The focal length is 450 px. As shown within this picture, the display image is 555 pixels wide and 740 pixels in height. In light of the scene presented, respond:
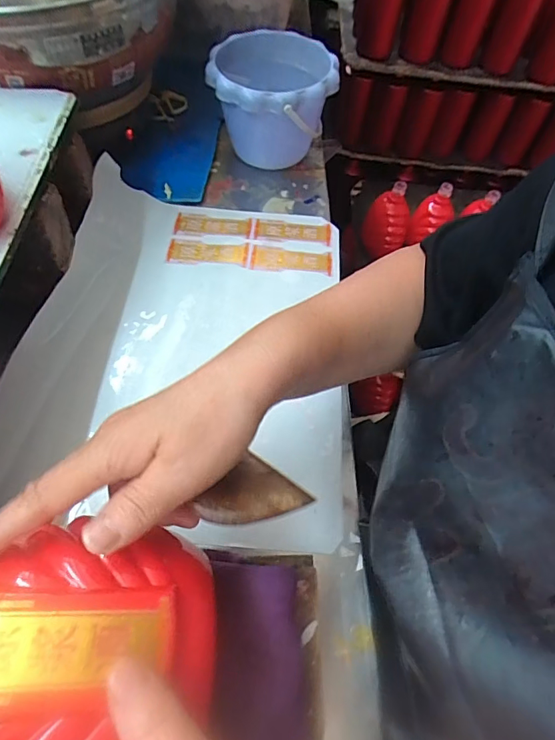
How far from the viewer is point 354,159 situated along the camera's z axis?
3.952 feet

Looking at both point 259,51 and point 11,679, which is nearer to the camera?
point 11,679

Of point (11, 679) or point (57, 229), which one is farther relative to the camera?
point (57, 229)

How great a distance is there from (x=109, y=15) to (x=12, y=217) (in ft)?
0.761

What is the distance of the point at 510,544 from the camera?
0.201 meters

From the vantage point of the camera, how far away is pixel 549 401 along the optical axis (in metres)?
0.198

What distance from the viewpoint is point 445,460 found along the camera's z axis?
0.233m

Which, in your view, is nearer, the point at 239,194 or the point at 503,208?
the point at 503,208

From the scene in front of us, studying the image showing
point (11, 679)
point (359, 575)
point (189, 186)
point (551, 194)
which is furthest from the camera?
point (189, 186)

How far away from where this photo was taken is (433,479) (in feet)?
0.778

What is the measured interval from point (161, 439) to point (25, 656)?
0.336ft

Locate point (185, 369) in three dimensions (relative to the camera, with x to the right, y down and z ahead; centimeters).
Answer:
(-8.9, 0.0, 43.4)

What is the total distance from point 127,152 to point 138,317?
0.237m

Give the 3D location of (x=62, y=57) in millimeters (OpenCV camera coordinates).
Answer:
(-198, -287, 413)

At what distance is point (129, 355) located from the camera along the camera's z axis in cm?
43.9

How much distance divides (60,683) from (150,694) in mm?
39

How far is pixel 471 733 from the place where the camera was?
19.7 centimetres

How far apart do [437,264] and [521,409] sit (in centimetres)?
15.1

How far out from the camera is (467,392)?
0.233 m

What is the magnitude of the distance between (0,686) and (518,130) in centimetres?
142.9

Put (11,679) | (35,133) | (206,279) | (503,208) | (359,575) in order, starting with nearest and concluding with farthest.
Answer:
(11,679)
(503,208)
(359,575)
(35,133)
(206,279)

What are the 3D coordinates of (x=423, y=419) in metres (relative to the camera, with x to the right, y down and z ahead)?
(0.083, 0.028, 0.256)

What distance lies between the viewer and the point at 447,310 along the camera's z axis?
0.317m
